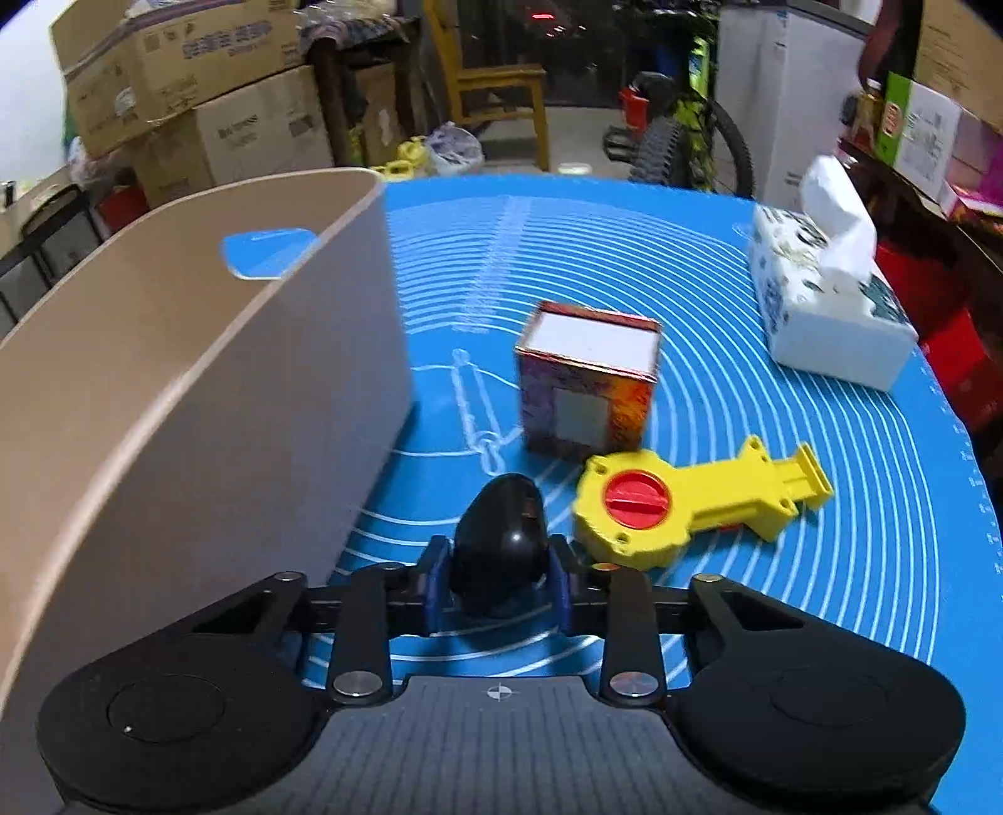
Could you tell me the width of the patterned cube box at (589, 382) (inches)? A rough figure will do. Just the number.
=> 2
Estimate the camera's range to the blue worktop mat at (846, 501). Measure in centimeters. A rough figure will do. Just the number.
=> 18
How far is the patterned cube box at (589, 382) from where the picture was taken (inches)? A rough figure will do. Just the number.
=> 7
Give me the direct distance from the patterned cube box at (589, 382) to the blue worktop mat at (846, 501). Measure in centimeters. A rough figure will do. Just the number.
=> 14
